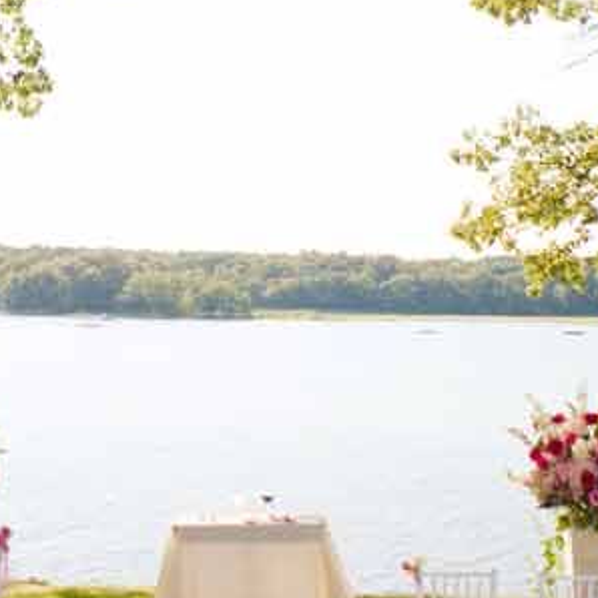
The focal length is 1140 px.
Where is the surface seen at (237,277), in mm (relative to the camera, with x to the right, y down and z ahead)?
(-2362, -792, 43421)

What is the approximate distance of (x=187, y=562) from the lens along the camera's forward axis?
7673 mm

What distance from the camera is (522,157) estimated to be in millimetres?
9995

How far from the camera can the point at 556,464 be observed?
7648 mm

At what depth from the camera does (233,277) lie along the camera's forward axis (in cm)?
4369

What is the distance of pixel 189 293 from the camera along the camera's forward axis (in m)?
43.7

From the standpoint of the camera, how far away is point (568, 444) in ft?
25.2

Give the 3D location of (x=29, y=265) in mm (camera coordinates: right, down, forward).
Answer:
(-9905, -1221, 41104)

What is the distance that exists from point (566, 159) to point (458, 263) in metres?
30.7

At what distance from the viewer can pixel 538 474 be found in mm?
7681

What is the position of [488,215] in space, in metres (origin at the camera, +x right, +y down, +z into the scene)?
(1.61, -0.71, 10.06)

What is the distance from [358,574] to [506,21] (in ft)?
21.5

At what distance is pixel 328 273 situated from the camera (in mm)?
40851

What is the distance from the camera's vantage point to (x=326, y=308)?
3957cm
